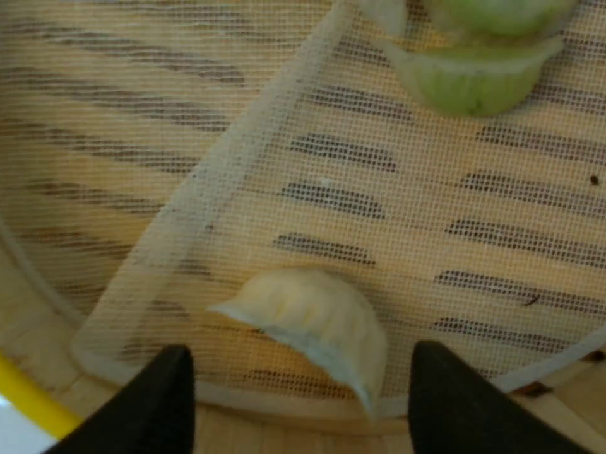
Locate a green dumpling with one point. (466, 81)
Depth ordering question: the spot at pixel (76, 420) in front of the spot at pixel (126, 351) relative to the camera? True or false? true
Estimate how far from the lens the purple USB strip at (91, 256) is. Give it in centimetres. This photo doesn't show any purple USB strip.
